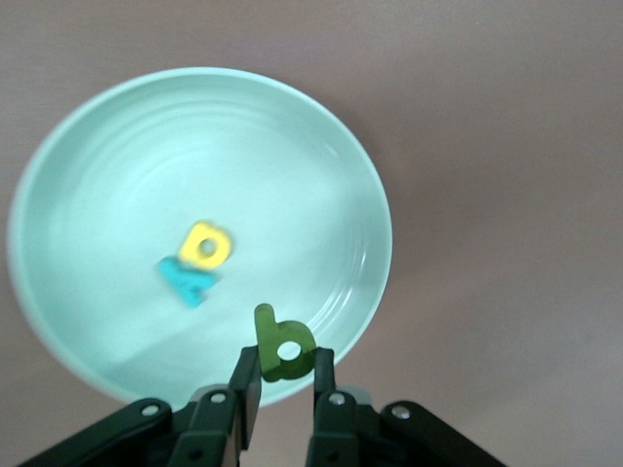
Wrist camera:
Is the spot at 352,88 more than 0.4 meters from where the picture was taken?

no

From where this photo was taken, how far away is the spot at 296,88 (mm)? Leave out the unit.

215

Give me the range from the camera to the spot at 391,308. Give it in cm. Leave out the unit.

26.9

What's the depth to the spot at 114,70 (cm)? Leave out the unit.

19.4

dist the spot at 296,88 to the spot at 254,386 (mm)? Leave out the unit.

159

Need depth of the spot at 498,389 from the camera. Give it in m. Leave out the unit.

0.314

